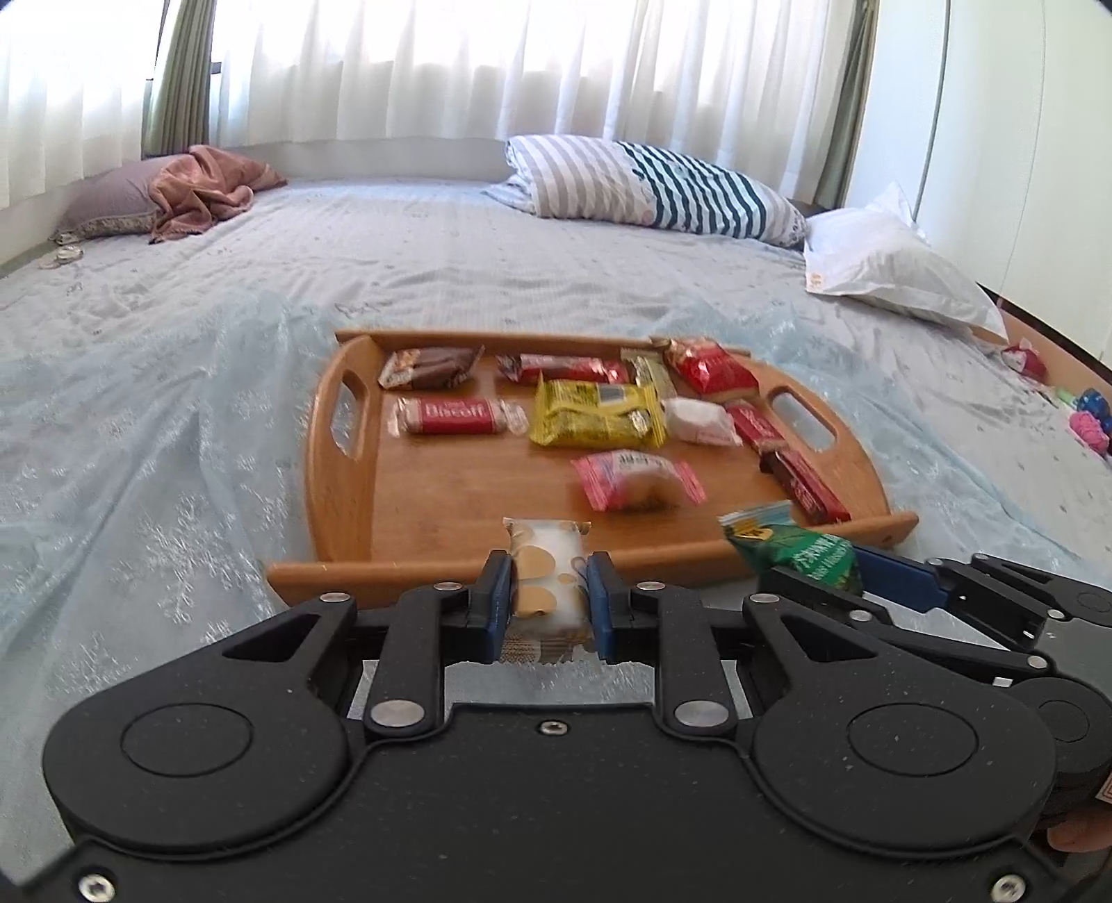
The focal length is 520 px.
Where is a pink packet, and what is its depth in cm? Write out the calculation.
Position in the image: (633, 481)
Edge pixels: (637, 452), (641, 509)
Apparent span = √((641 − 637)² + (509 − 452)²) = 57 px
Physical span ≈ 3.2 cm
Distance from the camera = focal length × physical span / apparent span = 520 × 3.2 / 57 = 29.2 cm
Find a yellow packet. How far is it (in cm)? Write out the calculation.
Position in the image: (593, 413)
Edge pixels: (534, 412), (663, 418)
Apparent span = √((663 − 534)² + (418 − 412)²) = 129 px
Physical span ≈ 8.5 cm
Distance from the camera = focal length × physical span / apparent span = 520 × 8.5 / 129 = 34.3 cm
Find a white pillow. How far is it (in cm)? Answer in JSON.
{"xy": [896, 266], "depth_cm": 89.5}
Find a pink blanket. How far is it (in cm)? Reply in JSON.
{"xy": [202, 188], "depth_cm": 82.1}
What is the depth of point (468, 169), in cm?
149.4
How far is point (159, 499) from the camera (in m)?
0.225
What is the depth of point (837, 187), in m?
1.612
